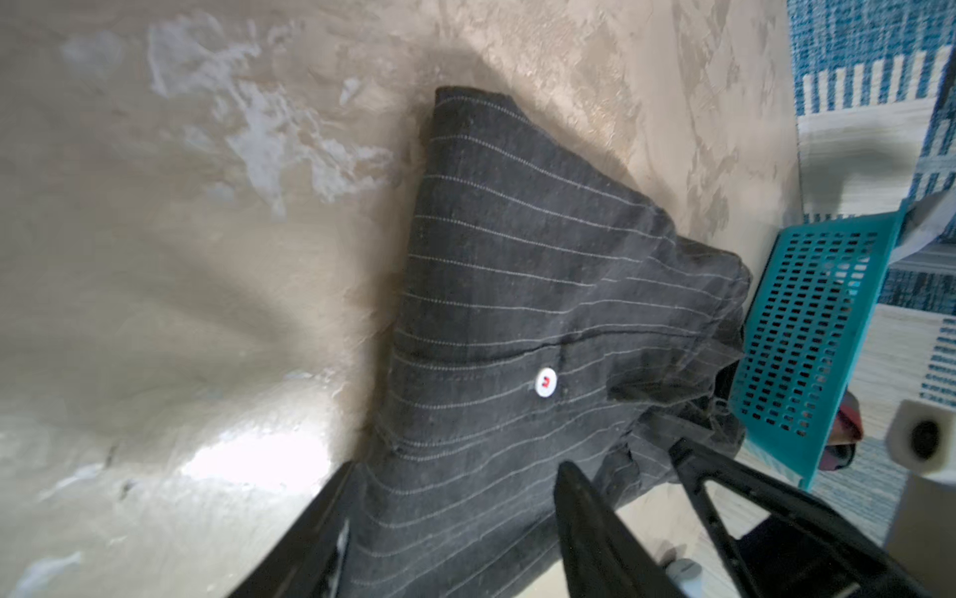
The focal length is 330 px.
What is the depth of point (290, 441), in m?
0.12
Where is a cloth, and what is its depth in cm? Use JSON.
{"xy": [555, 275], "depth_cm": 14.9}
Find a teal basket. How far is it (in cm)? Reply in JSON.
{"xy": [808, 320], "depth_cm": 41.8}
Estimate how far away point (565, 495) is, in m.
0.09
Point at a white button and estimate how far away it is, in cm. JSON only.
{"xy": [545, 382], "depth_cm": 16.3}
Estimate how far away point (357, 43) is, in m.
0.10
